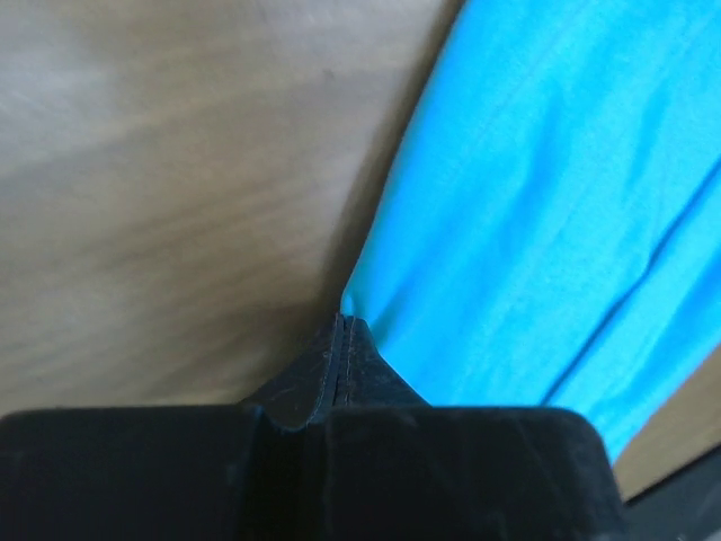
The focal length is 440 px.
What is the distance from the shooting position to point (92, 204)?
11.9 cm

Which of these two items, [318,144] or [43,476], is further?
[318,144]

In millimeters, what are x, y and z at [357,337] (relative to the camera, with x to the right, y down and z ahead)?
(-2, 16, 119)

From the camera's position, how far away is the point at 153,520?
2.9cm

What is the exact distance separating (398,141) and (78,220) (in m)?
0.10

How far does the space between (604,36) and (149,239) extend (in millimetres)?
160

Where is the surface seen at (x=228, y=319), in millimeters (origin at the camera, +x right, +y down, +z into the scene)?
(-46, 14, 148)

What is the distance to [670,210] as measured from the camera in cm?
19.6

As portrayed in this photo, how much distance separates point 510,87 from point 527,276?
72 millimetres

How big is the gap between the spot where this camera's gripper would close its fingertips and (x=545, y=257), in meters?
0.09

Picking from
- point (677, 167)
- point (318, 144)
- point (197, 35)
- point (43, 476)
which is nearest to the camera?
point (43, 476)

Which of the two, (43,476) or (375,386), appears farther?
(375,386)

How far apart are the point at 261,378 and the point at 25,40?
0.12m

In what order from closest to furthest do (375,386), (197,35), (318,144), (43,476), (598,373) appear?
(43,476) → (375,386) → (197,35) → (318,144) → (598,373)

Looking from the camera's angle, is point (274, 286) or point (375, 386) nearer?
point (375, 386)

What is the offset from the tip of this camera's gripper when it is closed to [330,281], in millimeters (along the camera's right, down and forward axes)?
(-6, -15, 8)

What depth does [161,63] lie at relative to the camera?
113 mm

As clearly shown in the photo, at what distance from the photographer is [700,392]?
0.30 metres

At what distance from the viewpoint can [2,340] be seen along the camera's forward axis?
0.409ft

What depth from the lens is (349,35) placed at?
12.7 cm

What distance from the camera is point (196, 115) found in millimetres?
120

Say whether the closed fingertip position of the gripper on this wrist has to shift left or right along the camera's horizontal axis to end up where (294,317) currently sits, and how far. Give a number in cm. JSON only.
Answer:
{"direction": "left", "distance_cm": 1.9}

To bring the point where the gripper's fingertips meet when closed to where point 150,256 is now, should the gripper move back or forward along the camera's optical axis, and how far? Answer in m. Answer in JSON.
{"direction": "back", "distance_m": 0.019}

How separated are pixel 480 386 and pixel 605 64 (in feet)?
0.43

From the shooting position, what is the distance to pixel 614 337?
0.21 m

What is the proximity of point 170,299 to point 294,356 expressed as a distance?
1.93 inches

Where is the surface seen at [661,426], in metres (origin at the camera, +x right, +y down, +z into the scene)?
(0.206, 0.103, 0.301)
